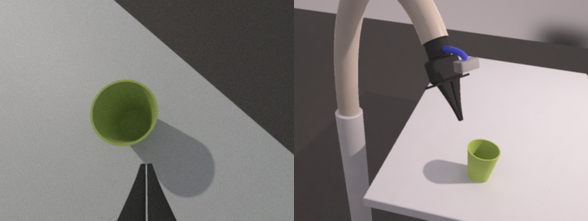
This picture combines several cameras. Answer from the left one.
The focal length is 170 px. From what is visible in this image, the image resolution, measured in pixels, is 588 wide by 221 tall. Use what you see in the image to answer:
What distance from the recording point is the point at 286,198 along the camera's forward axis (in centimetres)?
25.0

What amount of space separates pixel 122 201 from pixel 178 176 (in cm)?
9.5

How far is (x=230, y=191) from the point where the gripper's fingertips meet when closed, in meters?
0.195

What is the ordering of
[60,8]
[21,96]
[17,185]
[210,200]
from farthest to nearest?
[60,8] → [21,96] → [17,185] → [210,200]

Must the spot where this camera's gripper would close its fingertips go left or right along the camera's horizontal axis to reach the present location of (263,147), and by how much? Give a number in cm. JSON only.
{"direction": "right", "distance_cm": 18.4}

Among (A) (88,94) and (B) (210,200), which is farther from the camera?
(A) (88,94)

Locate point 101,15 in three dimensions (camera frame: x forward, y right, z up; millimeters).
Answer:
(371, -99, 205)

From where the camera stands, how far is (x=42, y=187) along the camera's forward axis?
0.283 meters

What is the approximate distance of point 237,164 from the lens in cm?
26.7

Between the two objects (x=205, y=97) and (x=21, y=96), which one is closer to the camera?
(x=205, y=97)

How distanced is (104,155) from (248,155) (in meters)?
0.233

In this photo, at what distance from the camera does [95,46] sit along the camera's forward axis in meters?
0.350

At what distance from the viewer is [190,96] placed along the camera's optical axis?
30.4 cm

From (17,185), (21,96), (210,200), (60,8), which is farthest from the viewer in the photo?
(60,8)

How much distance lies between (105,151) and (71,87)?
0.141 m

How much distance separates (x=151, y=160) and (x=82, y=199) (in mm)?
127

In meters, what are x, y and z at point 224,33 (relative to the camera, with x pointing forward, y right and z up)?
(1.074, 0.486, 0.483)

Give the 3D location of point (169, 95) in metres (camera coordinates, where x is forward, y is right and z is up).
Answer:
(0.308, 0.041, 0.028)

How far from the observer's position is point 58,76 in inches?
13.33

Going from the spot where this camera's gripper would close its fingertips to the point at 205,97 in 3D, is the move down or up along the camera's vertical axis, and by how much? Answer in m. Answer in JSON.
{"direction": "up", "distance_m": 0.067}

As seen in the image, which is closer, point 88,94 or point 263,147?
point 263,147

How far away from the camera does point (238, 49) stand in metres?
1.035

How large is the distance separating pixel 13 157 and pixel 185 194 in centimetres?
30.1

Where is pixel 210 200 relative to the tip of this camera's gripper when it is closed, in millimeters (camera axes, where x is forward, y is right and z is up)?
(126, 96, -89)

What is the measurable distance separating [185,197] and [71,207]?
18.0 cm

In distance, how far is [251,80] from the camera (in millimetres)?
975

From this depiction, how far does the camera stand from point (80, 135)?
302 millimetres
